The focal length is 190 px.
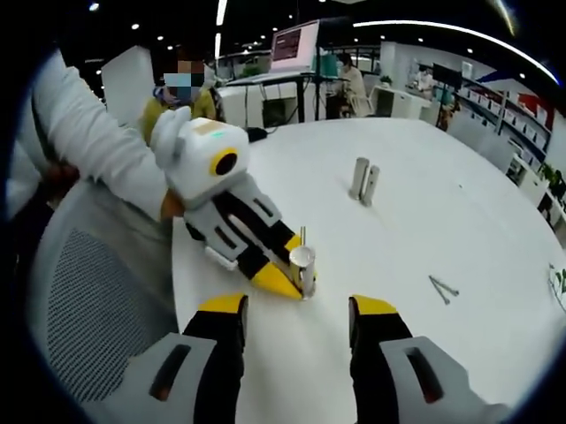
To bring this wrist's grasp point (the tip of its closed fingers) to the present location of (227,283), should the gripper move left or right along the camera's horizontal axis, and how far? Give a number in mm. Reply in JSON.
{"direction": "left", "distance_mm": 74}

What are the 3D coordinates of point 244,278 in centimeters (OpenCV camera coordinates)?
(-5.2, 6.9, 19.3)

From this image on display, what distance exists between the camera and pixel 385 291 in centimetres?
17.2

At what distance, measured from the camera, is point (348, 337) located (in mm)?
141

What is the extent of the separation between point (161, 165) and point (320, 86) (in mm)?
2161

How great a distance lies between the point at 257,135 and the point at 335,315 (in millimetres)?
457

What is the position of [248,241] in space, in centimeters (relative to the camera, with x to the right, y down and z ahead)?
(-3.9, 2.4, 16.4)

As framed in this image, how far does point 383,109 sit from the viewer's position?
3.036 m

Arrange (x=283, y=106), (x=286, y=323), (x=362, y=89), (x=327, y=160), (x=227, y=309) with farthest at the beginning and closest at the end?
(x=283, y=106) > (x=362, y=89) > (x=327, y=160) > (x=286, y=323) > (x=227, y=309)

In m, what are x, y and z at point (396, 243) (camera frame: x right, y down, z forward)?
(0.138, 0.037, 0.217)

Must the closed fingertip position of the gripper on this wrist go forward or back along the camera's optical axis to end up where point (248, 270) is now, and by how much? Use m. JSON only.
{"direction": "forward", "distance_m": 0.027}

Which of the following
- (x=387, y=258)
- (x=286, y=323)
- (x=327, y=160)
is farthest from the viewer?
(x=327, y=160)

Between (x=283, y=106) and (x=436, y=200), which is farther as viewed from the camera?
(x=283, y=106)

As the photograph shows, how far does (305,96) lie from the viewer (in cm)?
176.0

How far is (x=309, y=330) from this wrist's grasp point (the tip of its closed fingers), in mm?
53

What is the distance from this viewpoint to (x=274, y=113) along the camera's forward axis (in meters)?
2.252

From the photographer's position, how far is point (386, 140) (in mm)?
483

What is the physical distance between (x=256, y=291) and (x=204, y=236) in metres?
0.078

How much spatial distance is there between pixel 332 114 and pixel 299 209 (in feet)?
7.382

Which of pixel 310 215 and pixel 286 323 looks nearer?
pixel 286 323

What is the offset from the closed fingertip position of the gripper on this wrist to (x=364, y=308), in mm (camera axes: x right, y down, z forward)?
(36, -10, -37)

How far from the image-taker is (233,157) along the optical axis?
0.456 ft

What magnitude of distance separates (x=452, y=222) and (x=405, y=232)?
119 millimetres

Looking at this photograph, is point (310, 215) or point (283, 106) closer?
point (310, 215)

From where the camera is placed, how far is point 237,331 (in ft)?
0.238

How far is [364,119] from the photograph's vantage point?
0.640 metres
